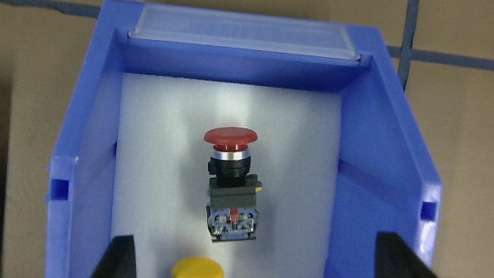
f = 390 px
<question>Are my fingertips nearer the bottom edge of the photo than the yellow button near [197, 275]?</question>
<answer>No.</answer>
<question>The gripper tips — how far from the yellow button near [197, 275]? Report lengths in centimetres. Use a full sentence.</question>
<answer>The straight-line distance between the gripper tips and the yellow button near [197, 275] is 15.8 centimetres.</answer>
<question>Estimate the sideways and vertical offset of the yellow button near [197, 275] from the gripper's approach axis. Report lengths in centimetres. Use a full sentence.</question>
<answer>To center the yellow button near [197, 275] on the tool axis, the gripper moves 3.2 centimetres to the left and 8.8 centimetres down.</answer>
